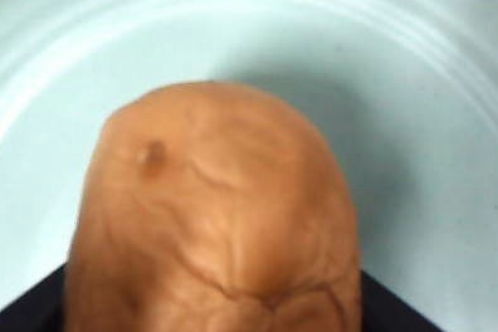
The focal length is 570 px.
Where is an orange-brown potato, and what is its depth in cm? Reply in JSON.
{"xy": [213, 289], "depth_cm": 7.3}
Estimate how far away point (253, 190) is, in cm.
8.0
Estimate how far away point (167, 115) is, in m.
0.090
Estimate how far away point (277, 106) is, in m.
0.097
